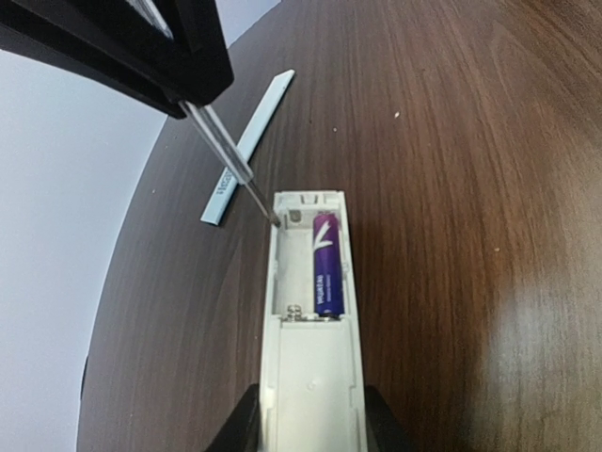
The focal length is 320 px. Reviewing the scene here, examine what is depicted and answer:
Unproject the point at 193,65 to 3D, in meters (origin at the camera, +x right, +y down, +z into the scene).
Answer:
(-0.032, -0.047, 0.076)

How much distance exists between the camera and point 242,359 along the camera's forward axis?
15.6 cm

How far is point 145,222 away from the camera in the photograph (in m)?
0.40

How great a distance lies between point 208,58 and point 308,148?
0.12 m

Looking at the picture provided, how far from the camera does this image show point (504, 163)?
10.1 cm

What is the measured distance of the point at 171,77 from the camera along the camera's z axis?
7.3 cm

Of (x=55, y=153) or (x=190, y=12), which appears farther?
(x=55, y=153)

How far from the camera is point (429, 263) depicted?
0.11 metres

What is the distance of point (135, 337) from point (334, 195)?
0.26m

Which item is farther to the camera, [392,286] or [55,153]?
[55,153]

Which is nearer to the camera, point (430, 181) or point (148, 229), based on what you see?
point (430, 181)

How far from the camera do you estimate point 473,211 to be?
0.341ft

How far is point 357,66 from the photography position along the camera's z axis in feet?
0.63

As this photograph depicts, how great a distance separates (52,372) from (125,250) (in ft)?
0.87

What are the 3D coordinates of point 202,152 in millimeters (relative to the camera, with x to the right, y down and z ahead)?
(-120, -94, 336)

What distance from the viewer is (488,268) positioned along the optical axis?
9.2 cm

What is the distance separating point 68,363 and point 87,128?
46.7cm
